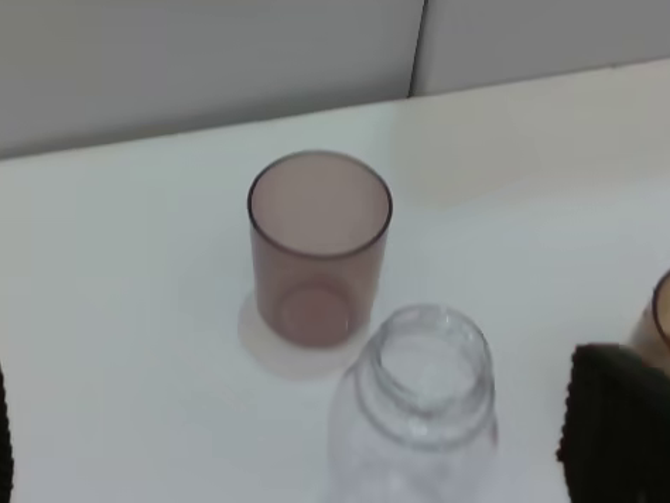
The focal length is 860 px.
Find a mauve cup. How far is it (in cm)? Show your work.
Pixel: (318, 205)
Edge pixels: (320, 151), (320, 346)
Span in pixels = 346 − 151 = 195 px
Actual span ≈ 9.9 cm
Depth = focal length × actual span ÷ span in pixels = 860 × 9.9 ÷ 195 = 43.7 cm
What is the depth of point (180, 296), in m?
0.47
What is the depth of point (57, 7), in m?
0.51
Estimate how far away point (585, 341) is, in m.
0.44
